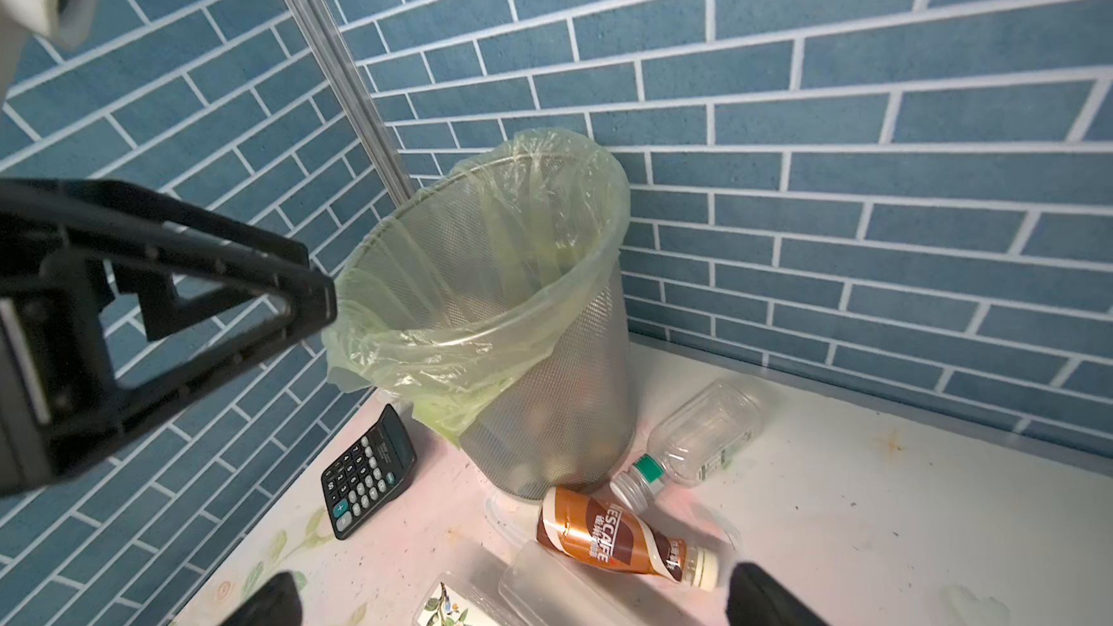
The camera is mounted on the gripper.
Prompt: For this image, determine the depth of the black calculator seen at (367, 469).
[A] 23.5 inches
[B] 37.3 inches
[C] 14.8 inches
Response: A

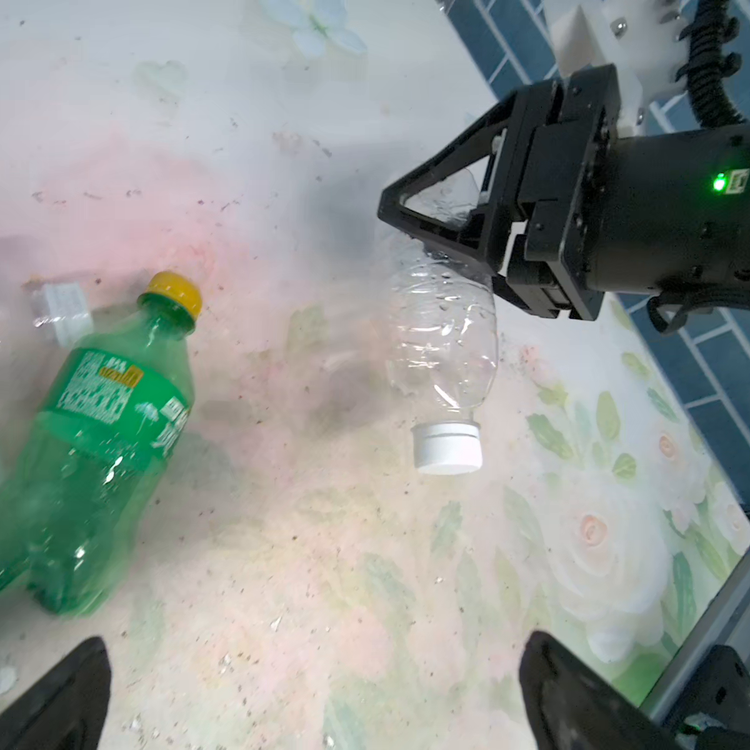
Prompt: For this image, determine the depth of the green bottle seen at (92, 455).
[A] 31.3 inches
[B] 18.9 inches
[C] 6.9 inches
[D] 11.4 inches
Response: C

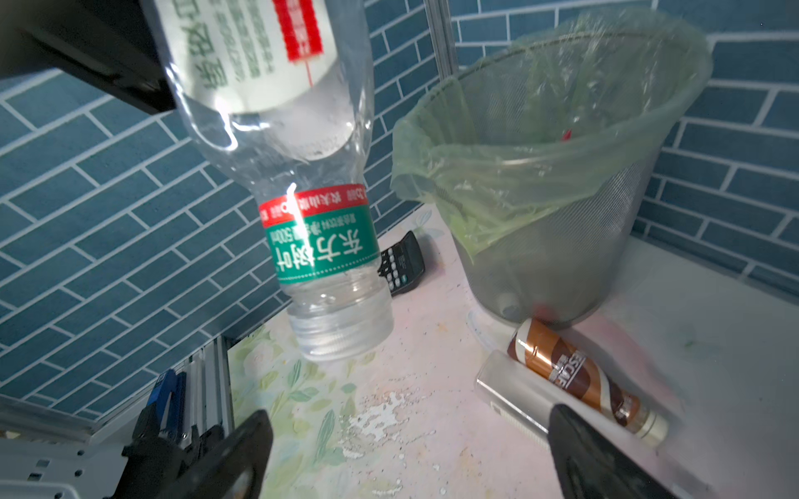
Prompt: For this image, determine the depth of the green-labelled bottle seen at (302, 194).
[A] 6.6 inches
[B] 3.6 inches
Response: B

